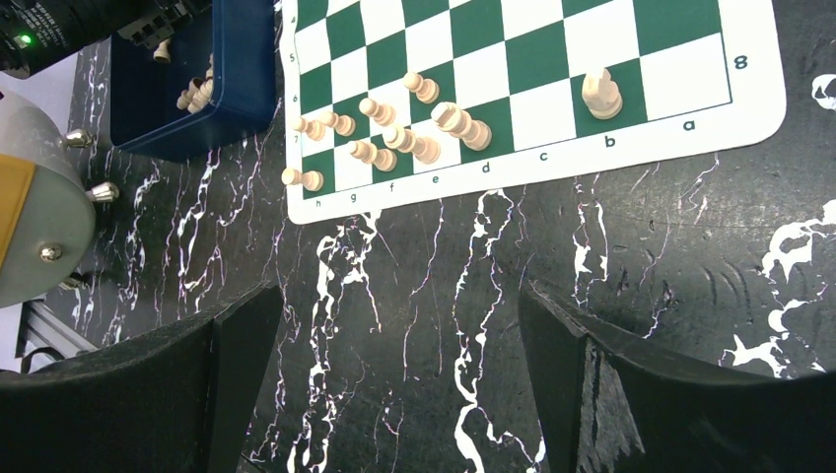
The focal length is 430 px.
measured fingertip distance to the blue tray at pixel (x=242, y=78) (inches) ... 11.8
